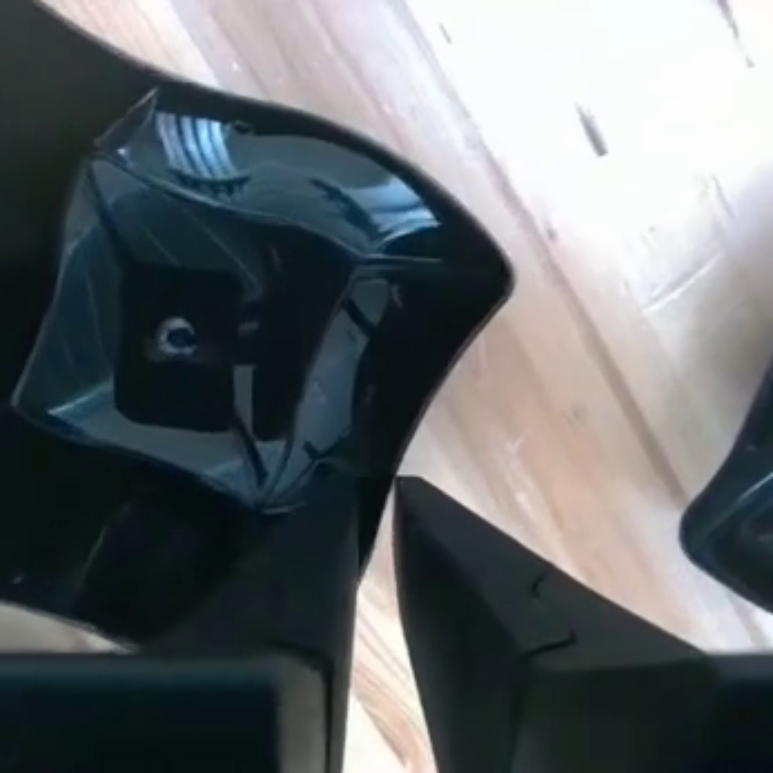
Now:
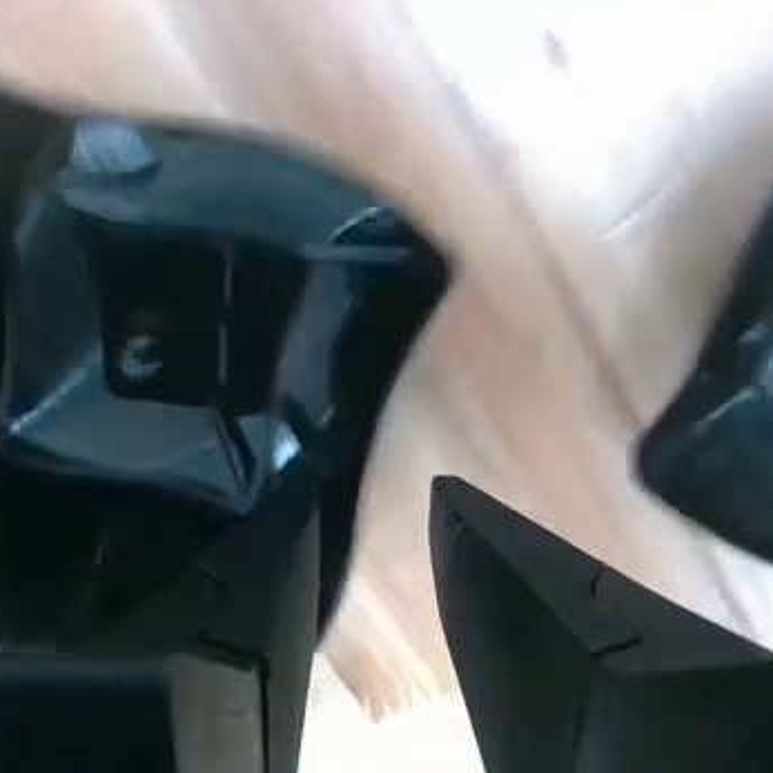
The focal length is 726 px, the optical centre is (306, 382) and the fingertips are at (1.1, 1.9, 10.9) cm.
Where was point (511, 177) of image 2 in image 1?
[549, 250]
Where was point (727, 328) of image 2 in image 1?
[772, 403]
